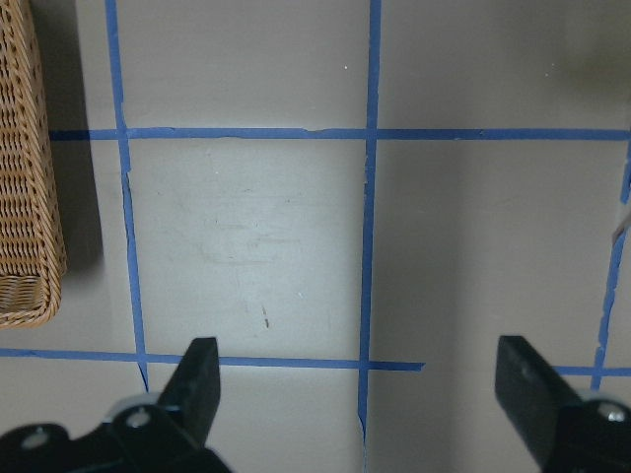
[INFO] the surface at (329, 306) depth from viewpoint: 47.3 centimeters
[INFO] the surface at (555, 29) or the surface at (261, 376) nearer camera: The surface at (555, 29)
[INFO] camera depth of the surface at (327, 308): 47.3 centimeters
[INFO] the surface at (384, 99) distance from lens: 42.4 centimeters
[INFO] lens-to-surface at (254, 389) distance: 49.9 centimeters
